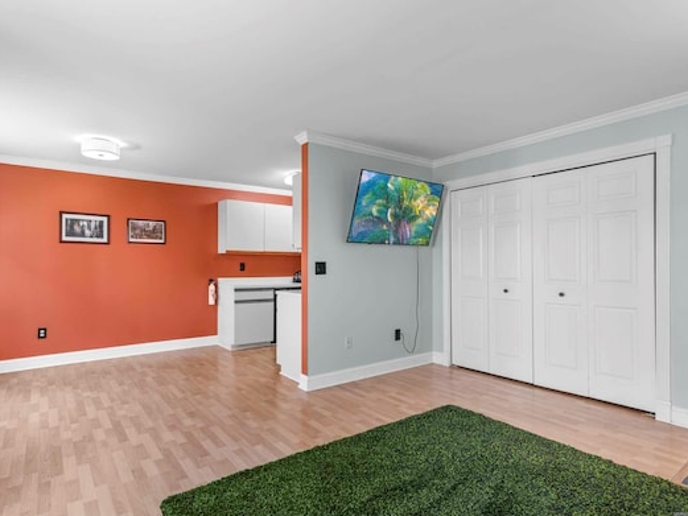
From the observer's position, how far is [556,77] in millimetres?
2748

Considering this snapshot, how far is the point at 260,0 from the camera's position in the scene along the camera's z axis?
71.6 inches

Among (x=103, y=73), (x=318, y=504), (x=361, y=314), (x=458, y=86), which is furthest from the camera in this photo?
(x=361, y=314)

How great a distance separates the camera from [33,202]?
4.32m

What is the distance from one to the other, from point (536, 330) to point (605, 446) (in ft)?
4.55

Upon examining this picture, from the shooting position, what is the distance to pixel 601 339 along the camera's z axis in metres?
3.54

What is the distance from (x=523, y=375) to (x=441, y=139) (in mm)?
2513

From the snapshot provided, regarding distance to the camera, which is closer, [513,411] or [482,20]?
[482,20]

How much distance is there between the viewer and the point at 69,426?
275 cm

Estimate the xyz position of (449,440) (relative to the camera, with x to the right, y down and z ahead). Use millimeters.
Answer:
(704, 1235, 2707)

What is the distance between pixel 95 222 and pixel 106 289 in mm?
871

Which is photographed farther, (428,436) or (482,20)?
(428,436)

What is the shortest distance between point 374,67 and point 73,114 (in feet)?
8.14

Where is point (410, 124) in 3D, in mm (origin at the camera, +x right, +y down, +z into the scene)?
(584, -1208, 3606)

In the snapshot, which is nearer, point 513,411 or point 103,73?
point 103,73

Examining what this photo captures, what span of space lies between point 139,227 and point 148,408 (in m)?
2.78

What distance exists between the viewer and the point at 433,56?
2.41 meters

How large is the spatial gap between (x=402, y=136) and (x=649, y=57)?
1898mm

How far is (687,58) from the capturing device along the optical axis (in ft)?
8.45

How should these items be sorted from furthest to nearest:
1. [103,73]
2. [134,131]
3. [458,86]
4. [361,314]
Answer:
[361,314], [134,131], [458,86], [103,73]

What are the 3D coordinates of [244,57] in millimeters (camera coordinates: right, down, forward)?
(-603, -1209, 2316)

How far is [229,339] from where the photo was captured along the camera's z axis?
5.39m

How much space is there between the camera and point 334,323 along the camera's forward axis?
13.0ft
